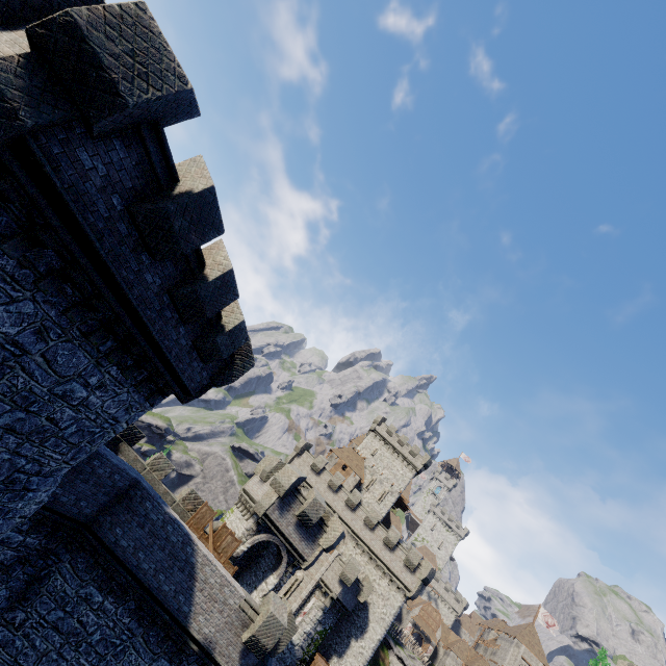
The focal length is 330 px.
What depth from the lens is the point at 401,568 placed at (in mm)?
37938

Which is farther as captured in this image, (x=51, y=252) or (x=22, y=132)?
(x=51, y=252)

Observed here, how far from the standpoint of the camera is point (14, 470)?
9375 mm

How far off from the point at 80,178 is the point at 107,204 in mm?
642

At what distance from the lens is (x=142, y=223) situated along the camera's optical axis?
6.90 meters

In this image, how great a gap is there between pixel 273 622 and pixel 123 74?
2253 centimetres

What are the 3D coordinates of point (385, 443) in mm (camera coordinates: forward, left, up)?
(57906, -9138, -19272)

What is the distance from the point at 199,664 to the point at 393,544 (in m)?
27.4

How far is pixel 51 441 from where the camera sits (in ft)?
32.0

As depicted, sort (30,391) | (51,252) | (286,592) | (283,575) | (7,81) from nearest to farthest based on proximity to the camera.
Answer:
(7,81)
(51,252)
(30,391)
(283,575)
(286,592)

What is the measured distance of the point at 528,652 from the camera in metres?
61.2

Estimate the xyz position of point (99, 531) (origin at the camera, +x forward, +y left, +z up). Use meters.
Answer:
(15.33, 10.75, -9.13)

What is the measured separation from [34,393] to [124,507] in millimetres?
10412

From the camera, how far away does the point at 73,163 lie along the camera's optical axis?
568cm

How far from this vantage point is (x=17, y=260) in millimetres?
6352

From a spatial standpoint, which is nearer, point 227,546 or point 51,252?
point 51,252

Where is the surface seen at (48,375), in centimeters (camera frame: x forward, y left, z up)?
(834, 713, -106)

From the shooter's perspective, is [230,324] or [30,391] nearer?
[30,391]

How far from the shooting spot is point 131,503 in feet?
52.6

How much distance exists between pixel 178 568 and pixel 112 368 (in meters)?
12.5

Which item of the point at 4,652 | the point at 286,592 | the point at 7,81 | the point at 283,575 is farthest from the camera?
the point at 286,592

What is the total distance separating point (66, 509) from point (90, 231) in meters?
13.7

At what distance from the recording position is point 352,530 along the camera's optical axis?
3962 cm
